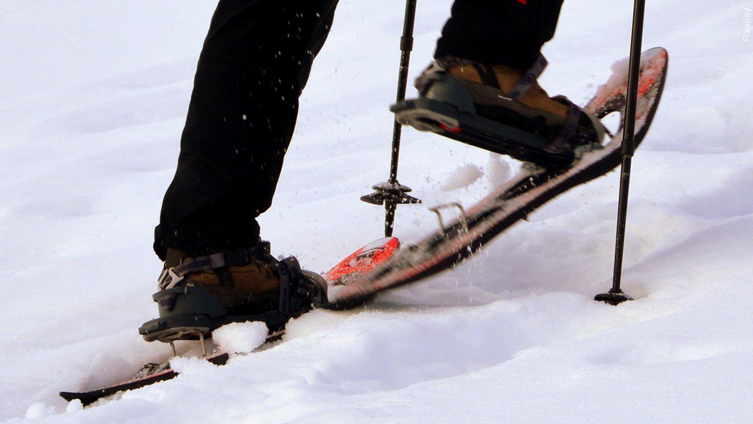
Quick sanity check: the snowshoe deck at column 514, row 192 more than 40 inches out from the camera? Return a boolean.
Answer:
true
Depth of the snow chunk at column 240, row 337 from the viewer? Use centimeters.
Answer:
166.2 centimeters or so.
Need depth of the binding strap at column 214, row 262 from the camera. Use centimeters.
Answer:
168.2 centimeters from the camera.
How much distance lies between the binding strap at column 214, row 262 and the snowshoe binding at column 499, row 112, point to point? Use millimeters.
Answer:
It's about 490 millimeters.
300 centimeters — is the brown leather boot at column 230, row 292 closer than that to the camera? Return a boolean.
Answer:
true
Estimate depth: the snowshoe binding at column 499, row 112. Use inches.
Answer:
It's 68.6 inches away.
